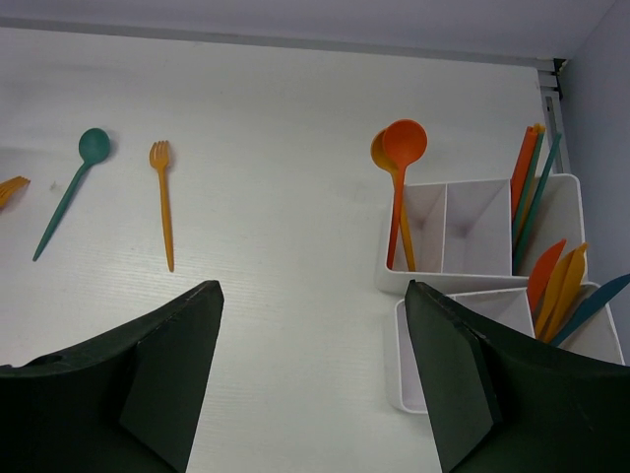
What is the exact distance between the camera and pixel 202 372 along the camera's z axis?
0.12 m

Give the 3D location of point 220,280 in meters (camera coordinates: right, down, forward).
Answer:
(-0.100, 0.050, 0.428)

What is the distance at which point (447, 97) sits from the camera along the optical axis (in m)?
0.52

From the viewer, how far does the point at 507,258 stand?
0.32m

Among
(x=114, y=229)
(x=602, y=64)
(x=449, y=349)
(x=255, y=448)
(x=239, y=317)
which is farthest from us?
(x=602, y=64)

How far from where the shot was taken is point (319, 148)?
19.37 inches

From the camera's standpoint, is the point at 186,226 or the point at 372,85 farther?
the point at 372,85

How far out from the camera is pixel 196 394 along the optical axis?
120 millimetres

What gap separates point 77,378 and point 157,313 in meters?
0.05

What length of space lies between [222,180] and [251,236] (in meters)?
0.08

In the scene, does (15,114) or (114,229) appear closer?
(114,229)

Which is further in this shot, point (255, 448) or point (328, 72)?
point (328, 72)

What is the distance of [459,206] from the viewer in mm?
403

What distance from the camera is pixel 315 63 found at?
1.786ft

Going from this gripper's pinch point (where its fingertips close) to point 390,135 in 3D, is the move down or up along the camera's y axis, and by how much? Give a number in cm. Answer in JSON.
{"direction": "up", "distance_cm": 11.4}

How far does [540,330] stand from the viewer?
12.49 inches

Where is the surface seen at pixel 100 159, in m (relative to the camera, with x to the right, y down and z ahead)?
(-0.264, -0.095, 0.481)

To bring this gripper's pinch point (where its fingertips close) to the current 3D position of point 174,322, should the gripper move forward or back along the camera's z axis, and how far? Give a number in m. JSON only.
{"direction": "back", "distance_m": 0.047}

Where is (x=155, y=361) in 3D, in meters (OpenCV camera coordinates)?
(-0.036, 0.029, 0.090)

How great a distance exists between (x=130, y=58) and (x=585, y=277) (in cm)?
60.6

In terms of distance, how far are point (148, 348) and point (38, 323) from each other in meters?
0.42

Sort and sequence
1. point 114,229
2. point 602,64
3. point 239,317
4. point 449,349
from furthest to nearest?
point 602,64, point 114,229, point 239,317, point 449,349

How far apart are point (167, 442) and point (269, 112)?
1.536 ft

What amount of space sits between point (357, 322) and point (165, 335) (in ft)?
1.09

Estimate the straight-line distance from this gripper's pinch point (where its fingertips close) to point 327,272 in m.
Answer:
0.28

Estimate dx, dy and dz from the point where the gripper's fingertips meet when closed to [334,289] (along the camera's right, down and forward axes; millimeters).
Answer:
(24, 38, 275)

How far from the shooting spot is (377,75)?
0.54 meters
